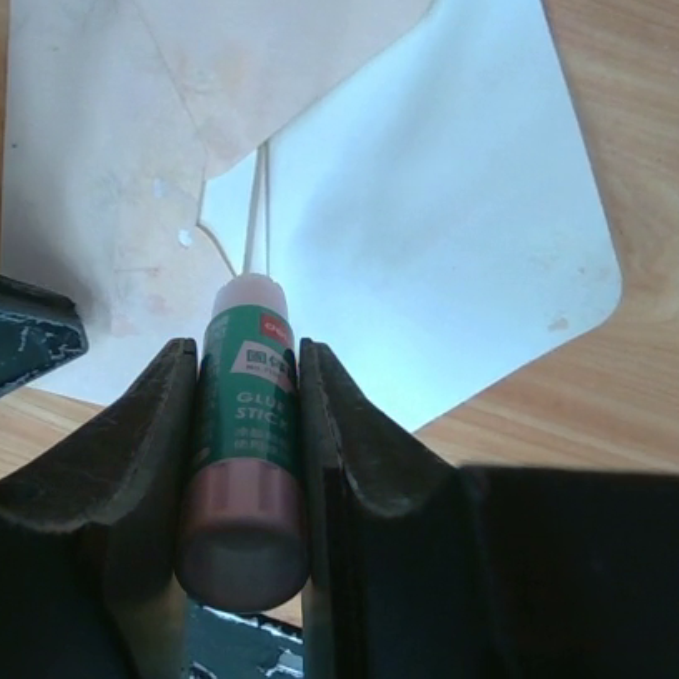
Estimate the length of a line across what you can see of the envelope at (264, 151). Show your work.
Real size ≈ 16.2 cm
Endpoints: (7, 140), (590, 167)
Size in pixels = √((590 - 7)² + (167 - 140)²) = 584 px
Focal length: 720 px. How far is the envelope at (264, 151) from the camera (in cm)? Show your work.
Distance from the camera = focal length · real size / size in pixels = 720 · 16.2 / 584 = 20.0 cm
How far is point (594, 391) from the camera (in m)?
0.213
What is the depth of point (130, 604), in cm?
7.2
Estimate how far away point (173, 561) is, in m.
0.102
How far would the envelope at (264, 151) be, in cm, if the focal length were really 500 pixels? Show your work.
Distance from the camera = focal length · real size / size in pixels = 500 · 16.2 / 584 = 13.9 cm
